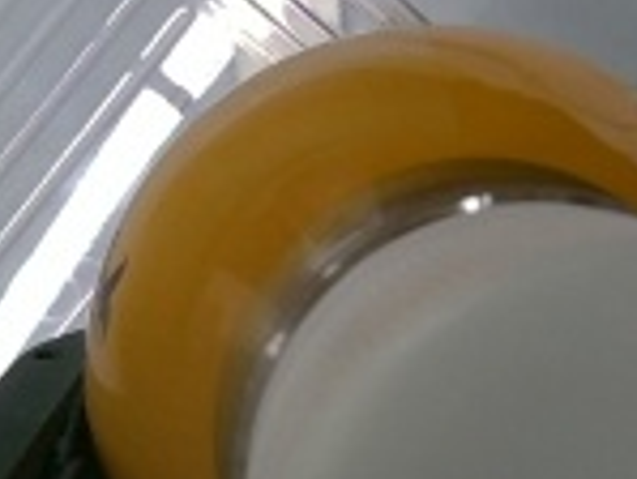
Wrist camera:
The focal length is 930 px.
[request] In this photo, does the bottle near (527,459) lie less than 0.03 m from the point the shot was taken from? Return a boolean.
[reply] False
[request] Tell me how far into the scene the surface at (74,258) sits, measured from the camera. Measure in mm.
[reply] 205 mm
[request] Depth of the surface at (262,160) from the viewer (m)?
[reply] 0.077 m
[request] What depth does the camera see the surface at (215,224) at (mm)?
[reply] 76 mm
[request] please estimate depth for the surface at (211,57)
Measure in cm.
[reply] 20.4 cm
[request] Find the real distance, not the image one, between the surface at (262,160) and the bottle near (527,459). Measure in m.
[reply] 0.037 m
